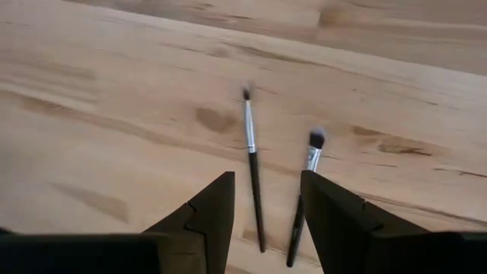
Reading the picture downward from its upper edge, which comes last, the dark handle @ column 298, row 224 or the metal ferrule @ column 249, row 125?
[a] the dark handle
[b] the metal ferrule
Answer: a
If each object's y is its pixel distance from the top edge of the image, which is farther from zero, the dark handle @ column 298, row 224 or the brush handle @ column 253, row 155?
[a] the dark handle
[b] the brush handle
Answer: a
